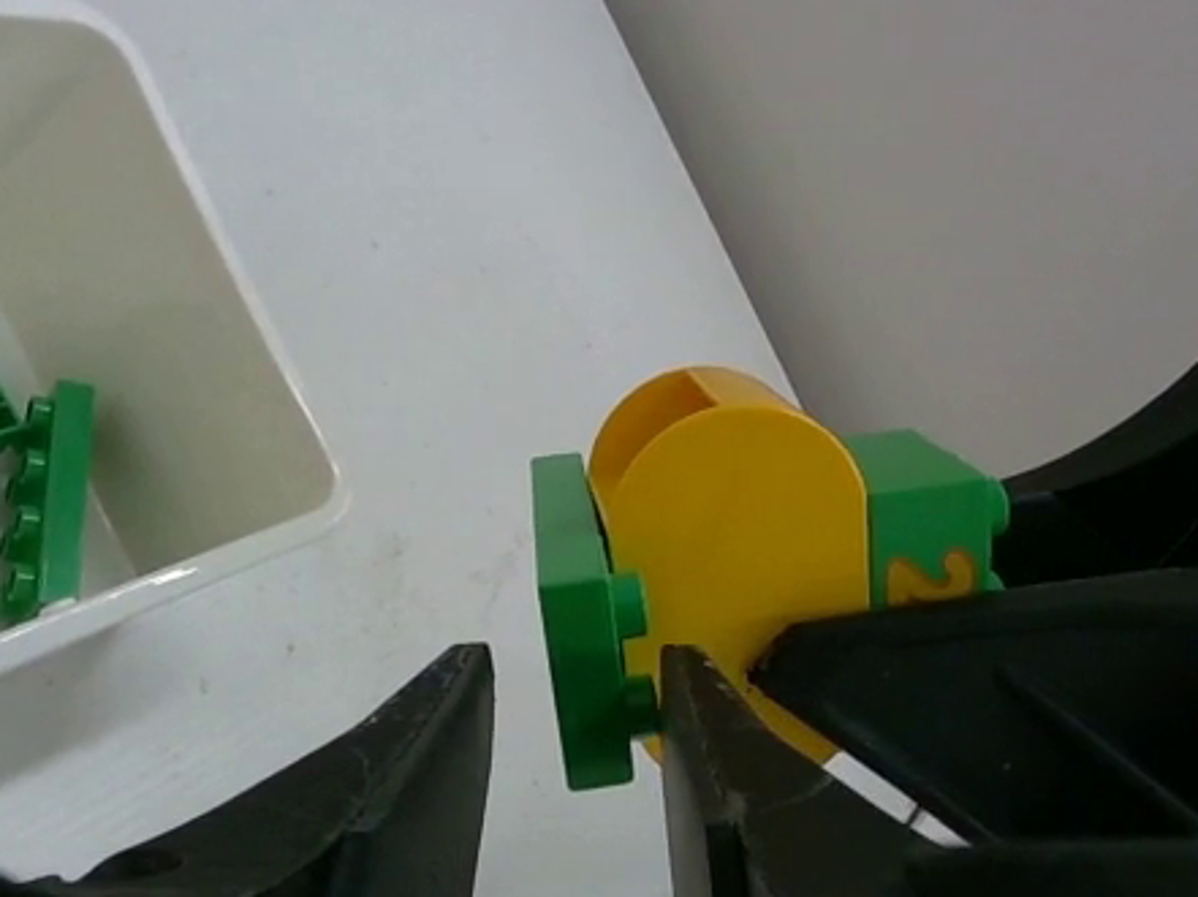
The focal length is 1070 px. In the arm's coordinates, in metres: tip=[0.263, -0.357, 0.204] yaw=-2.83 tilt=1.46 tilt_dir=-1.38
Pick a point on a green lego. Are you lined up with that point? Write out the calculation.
Green lego: at (590, 604)
Going straight down, the gripper lands at: (589, 666)
Error right in the picture ≈ -0.007 m
Error up in the picture ≈ 0.004 m
Picture right, in the arm's axes = (cos(yaw), sin(yaw)) = (cos(-2.83), sin(-2.83)) = (-0.952, -0.307)
Picture up, in the arm's axes = (-sin(yaw), cos(yaw)) = (0.307, -0.952)
Move = error right × picture right + error up × picture up = -0.007 × (-0.952, -0.307) + 0.004 × (0.307, -0.952) = (0.008, -0.002) m
Goal = tip + move = (0.263, -0.357) + (0.008, -0.002) = (0.271, -0.359) m
Length of the move = √(0.008² + (-0.002)²) = 0.008 m
Lined up (within 0.02 m)? 0.008 < 0.02, so yes
